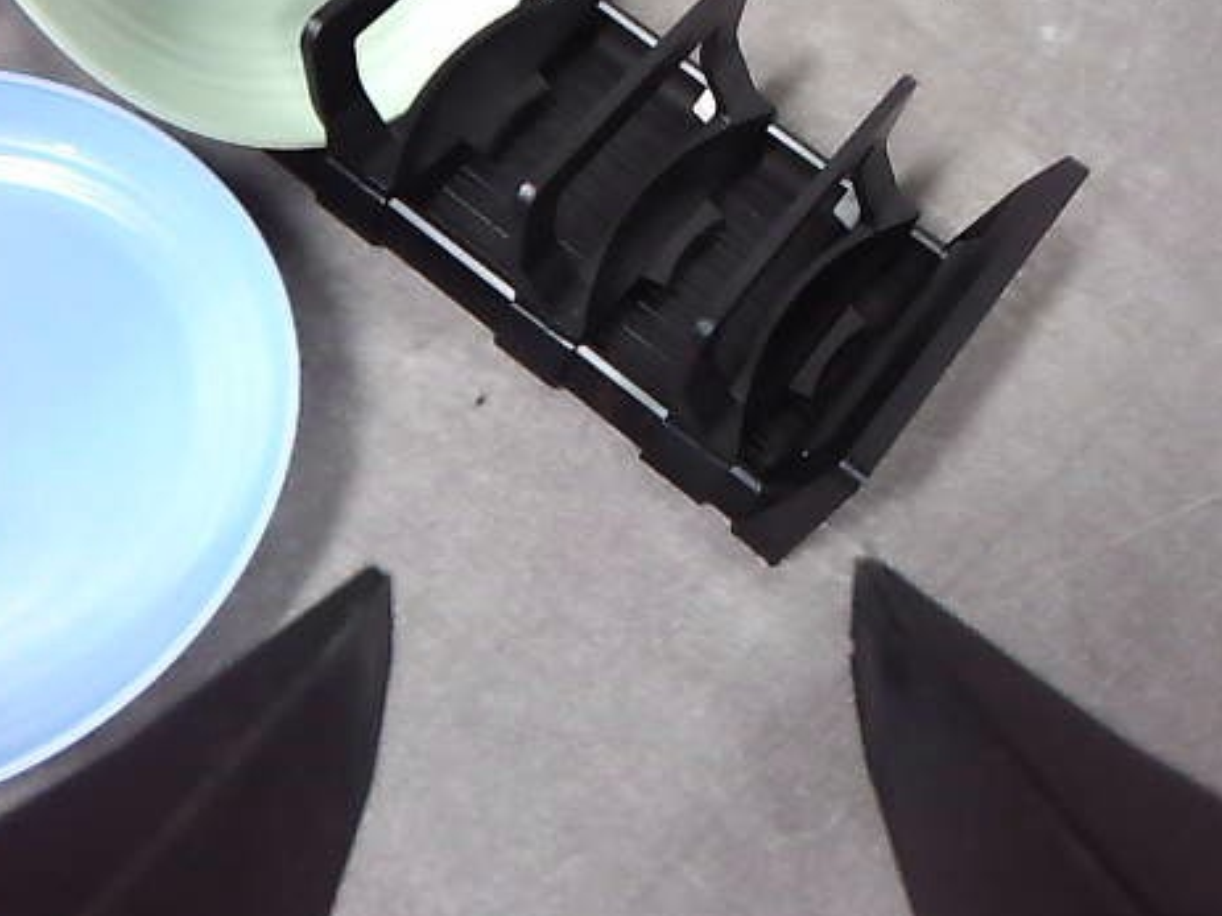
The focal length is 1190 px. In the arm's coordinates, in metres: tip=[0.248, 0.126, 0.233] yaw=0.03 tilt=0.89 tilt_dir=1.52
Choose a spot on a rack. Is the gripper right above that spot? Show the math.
Rack: at (682, 273)
Where the gripper would land: (526, 831)
Gap right in the picture ~ 0.039 m
Gap up in the picture ~ 0.158 m
Picture right, in the arm's axes = (cos(yaw), sin(yaw)) = (cos(0.03), sin(0.03)) = (1.000, 0.030)
Picture up, in the arm's axes = (-sin(yaw), cos(yaw)) = (-0.030, 1.000)
Move = gap right * picture right + gap up * picture up = 0.039 * (1.000, 0.030) + 0.158 * (-0.030, 1.000) = (0.034, 0.159) m
New position = tip + move = (0.248, 0.126) + (0.034, 0.159) = (0.282, 0.285) m
Length of the move = sqrt(0.034**2 + 0.159**2) = 0.163 m
Lined up (within 0.02 m)? 0.163 >= 0.02, so no
